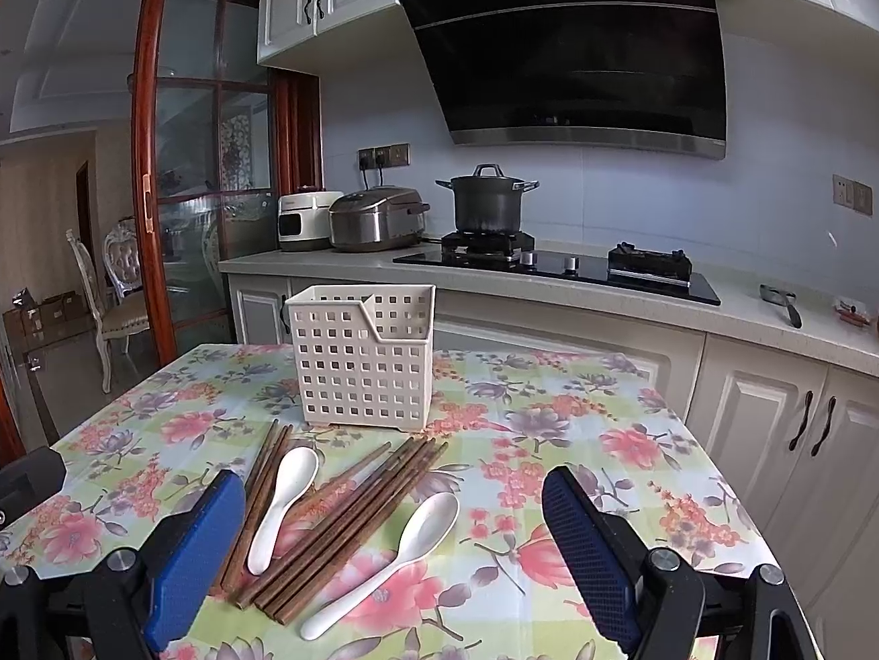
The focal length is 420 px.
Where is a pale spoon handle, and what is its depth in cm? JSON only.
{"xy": [333, 611], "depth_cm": 23.7}
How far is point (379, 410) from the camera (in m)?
0.45
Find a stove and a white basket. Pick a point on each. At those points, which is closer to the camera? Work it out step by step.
Stove: pixel (635, 269), depth ≈ 85.2 cm
White basket: pixel (363, 342), depth ≈ 42.1 cm
Comparison: 42.1 < 85.2
Answer: white basket
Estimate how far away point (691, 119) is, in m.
0.76
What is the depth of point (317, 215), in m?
1.43
